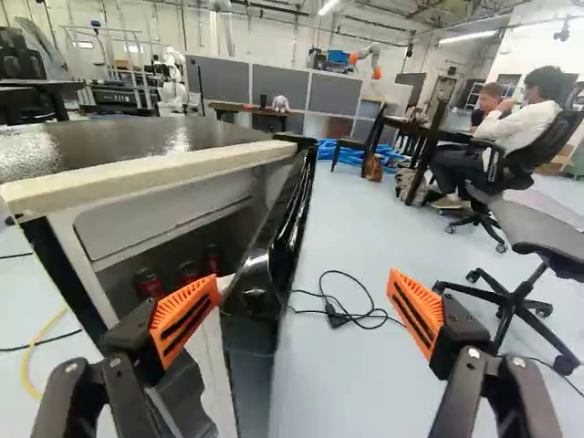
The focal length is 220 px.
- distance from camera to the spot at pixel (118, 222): 12.3 inches
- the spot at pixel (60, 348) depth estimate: 30.0 inches
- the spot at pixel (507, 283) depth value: 57.2 inches
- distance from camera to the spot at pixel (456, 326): 4.5 inches
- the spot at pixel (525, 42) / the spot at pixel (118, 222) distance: 325.0 inches
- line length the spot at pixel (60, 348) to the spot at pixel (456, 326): 48.4 inches
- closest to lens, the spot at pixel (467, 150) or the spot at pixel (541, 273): the spot at pixel (541, 273)
